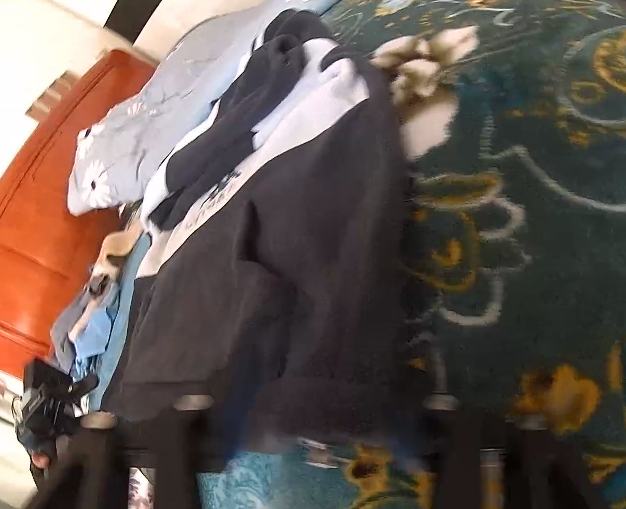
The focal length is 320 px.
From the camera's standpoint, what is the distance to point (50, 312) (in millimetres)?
796

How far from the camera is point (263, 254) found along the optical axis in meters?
0.179

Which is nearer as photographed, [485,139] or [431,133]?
[485,139]

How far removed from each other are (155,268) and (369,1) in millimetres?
469

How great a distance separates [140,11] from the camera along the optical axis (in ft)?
4.333

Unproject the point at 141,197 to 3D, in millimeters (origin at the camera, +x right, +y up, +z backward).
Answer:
(-539, 182, -889)

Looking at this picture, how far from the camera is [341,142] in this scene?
0.173 m

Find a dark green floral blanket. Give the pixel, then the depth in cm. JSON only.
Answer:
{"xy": [573, 215], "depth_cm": 8.5}

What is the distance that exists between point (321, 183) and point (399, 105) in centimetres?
7.7

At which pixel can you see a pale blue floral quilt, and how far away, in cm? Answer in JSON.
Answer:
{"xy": [133, 137], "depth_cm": 89.1}

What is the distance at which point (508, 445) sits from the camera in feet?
0.197

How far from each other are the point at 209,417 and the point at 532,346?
102 mm

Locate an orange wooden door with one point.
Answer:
(19, 242)

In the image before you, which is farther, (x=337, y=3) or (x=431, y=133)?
(x=337, y=3)

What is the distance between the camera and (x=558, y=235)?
0.088 m

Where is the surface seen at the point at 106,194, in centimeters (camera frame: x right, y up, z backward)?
(-67.0, 19.9, -86.7)

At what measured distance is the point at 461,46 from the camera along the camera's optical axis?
0.534 feet

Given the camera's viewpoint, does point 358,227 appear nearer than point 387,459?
No

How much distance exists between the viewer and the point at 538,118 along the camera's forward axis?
10.6 centimetres

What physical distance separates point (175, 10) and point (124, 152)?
48.80 inches
